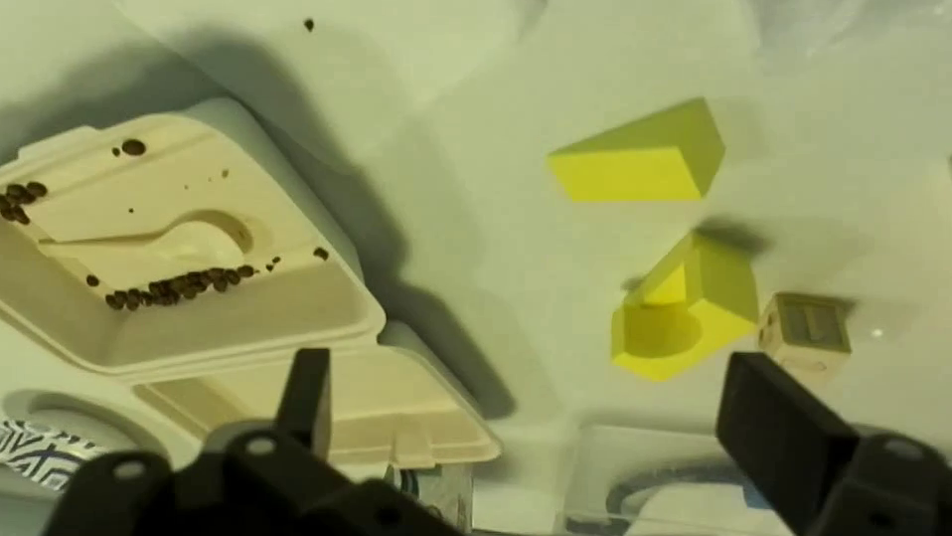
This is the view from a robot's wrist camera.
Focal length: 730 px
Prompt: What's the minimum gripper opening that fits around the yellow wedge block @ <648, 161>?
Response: 3.2 cm

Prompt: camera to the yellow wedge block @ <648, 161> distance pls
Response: 28.1 cm

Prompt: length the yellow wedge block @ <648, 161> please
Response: 6.4 cm

